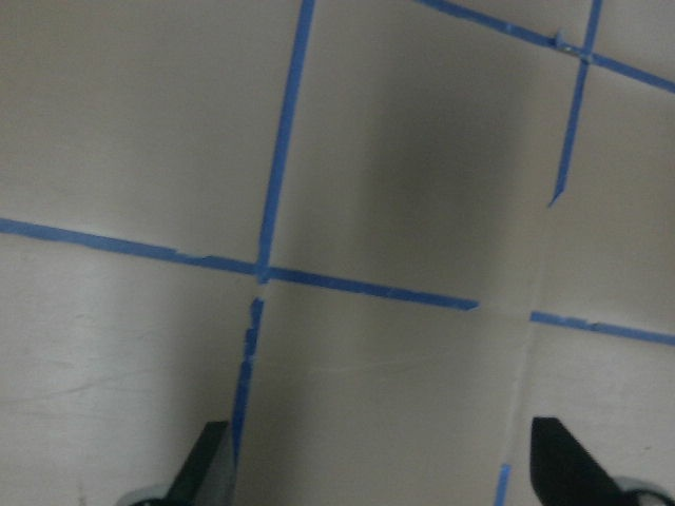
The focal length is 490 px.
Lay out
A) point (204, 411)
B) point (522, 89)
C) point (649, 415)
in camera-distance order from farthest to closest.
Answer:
point (649, 415), point (522, 89), point (204, 411)

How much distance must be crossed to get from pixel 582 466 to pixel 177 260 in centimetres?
30.3

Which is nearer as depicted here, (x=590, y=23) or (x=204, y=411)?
(x=204, y=411)

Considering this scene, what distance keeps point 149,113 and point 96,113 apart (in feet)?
0.113

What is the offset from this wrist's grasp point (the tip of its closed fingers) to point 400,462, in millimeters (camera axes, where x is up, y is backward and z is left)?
(-119, -255, -38)

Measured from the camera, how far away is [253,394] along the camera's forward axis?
1.248ft

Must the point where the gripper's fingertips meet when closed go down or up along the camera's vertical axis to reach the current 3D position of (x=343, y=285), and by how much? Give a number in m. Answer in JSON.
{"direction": "up", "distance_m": 0.033}

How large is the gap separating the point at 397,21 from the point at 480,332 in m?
0.265

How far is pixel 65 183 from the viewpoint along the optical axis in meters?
0.336

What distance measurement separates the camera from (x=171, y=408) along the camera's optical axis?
36.7 centimetres

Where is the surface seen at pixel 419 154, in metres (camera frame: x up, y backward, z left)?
(0.082, -0.397, -0.064)

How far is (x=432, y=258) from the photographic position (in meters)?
0.407

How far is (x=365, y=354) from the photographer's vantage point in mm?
400

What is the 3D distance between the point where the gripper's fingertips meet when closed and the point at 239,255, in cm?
23.4

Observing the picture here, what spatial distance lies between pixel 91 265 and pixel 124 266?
2.2 cm

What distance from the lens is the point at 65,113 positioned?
0.333m

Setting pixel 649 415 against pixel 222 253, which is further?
pixel 649 415

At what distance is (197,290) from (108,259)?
0.065m

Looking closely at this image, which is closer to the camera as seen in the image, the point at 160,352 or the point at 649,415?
the point at 160,352

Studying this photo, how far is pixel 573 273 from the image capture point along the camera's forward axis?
441 millimetres

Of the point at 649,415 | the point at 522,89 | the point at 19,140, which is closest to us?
the point at 19,140

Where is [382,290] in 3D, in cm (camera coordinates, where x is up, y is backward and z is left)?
(-2.9, -39.9, -3.4)

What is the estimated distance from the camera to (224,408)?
376 millimetres

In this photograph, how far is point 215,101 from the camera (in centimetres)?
35.6

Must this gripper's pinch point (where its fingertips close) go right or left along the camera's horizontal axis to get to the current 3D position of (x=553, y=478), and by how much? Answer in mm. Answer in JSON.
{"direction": "right", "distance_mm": 44}

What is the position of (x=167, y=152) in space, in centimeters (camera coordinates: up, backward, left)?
(7.4, -35.0, 12.4)
